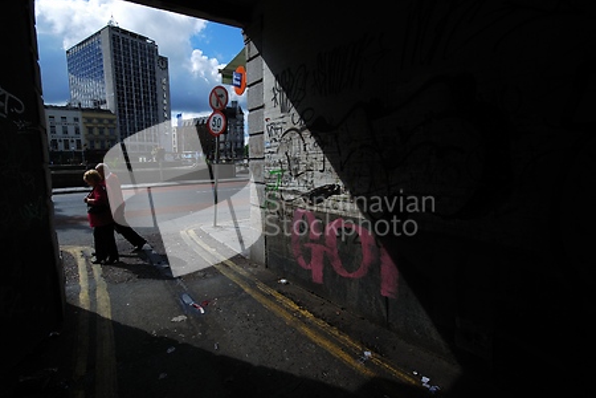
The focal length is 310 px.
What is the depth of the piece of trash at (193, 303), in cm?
428.5
